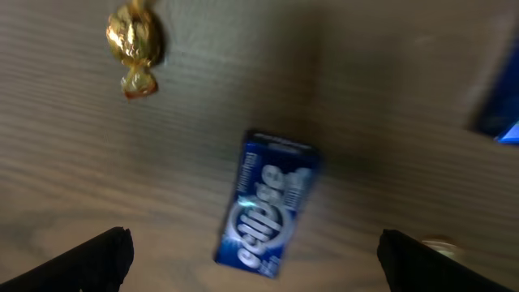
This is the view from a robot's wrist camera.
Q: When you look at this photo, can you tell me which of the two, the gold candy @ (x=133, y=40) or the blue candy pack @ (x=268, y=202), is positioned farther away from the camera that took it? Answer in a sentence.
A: Depth comparison of the gold candy @ (x=133, y=40) and the blue candy pack @ (x=268, y=202): the farther is the blue candy pack.
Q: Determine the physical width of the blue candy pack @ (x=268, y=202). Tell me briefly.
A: The blue candy pack @ (x=268, y=202) is approximately 3.7 cm in width.
